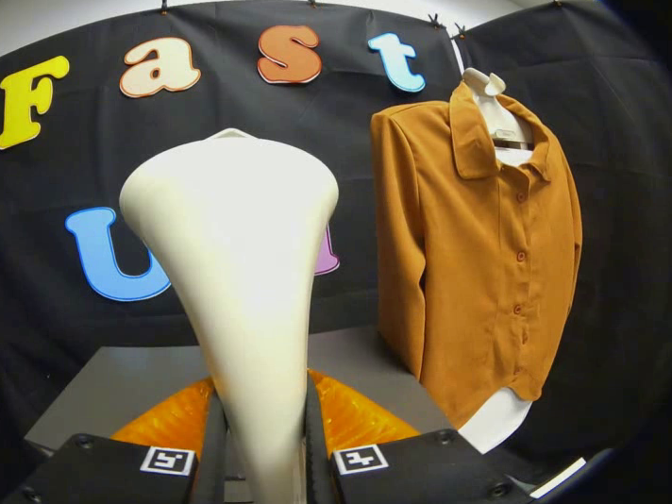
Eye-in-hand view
sensor-to-pixel <369, 94> distance - 0.904m
pixel <106, 411> observed depth - 0.272m
the garment steamer @ <237, 266>/the rust-brown shirt @ <474, 266> farther from lens - The rust-brown shirt
